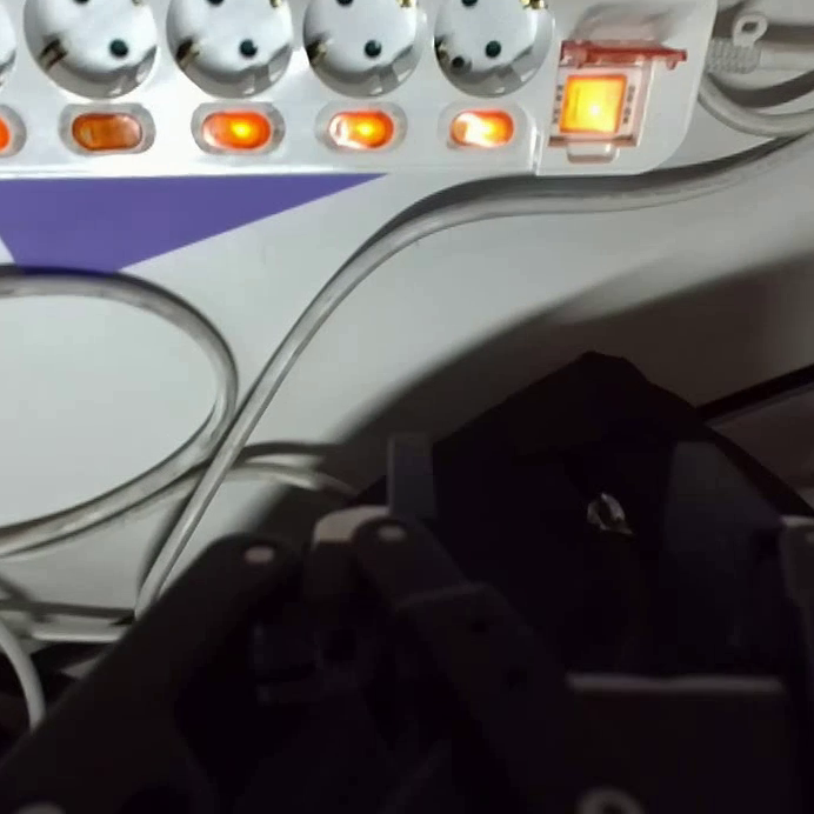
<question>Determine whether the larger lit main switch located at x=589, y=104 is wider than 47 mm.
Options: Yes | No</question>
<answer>No</answer>
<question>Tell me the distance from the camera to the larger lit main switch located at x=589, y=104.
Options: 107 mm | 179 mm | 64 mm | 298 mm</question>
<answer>298 mm</answer>
